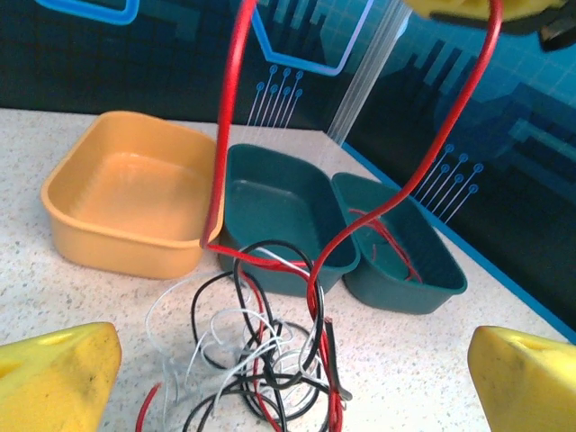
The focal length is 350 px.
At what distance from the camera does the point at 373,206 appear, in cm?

62.4 centimetres

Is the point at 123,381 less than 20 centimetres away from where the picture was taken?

no

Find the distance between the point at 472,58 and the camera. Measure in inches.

27.1 inches

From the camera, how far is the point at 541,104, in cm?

61.5 centimetres

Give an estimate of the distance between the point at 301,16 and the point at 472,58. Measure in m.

0.348 metres

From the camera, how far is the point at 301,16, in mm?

671 millimetres

